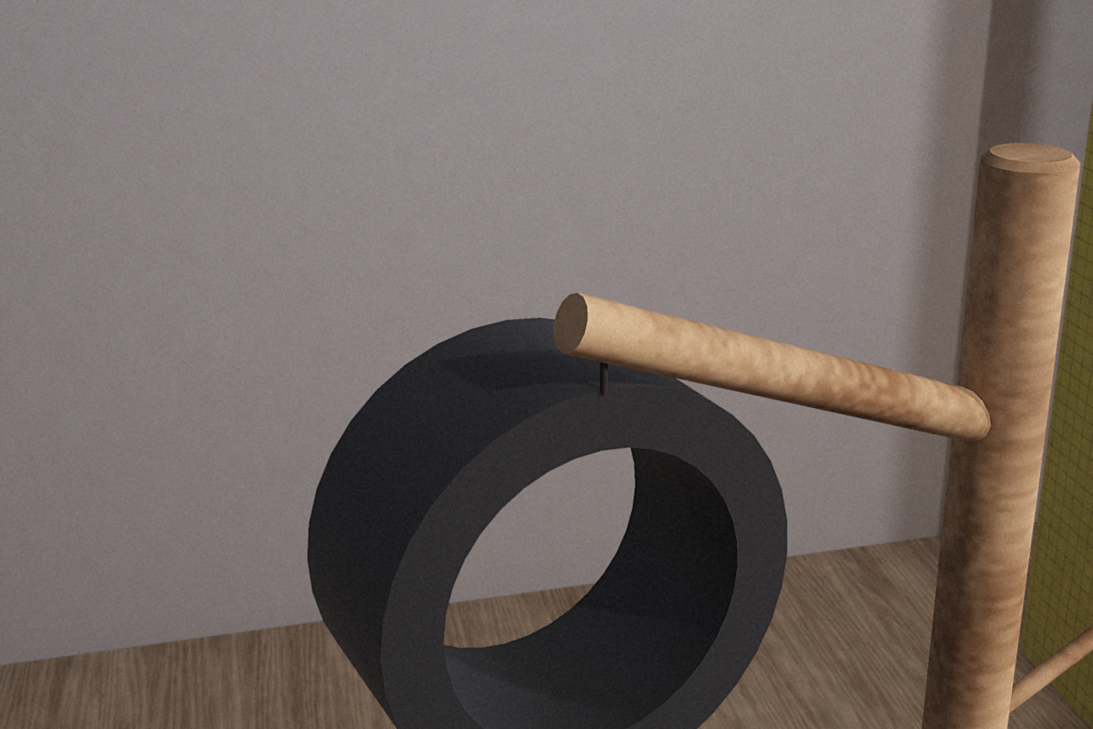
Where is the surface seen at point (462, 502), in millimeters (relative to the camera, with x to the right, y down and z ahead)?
(-18, 29, 306)

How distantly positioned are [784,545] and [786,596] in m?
2.507

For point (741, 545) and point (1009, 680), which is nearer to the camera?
point (741, 545)

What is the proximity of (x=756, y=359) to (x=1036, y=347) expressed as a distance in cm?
7.8

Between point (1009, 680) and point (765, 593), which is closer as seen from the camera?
point (765, 593)

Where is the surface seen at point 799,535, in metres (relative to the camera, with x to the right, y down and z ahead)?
(0.504, 0.341, 2.925)

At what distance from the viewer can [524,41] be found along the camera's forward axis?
242.5 centimetres

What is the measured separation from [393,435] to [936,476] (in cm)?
275.7

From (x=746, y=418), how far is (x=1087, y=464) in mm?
664

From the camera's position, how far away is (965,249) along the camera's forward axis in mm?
2773

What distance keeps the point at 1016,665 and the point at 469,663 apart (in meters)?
2.403

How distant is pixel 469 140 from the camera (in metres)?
2.464

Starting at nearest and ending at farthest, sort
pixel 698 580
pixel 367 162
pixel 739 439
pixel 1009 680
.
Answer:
pixel 739 439
pixel 698 580
pixel 1009 680
pixel 367 162

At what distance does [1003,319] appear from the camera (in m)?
0.351

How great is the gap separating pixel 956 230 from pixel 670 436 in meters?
2.552

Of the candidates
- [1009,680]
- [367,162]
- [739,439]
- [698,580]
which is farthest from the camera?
[367,162]

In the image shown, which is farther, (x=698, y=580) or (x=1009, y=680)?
(x=1009, y=680)

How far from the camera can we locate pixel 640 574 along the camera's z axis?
383mm

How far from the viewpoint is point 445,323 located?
101.40 inches

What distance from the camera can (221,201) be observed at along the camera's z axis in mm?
2403

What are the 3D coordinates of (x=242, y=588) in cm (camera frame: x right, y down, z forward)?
(-55.3, 40.8, 267.2)

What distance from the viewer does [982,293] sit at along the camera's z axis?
0.353 metres

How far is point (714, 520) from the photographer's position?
35.3 cm
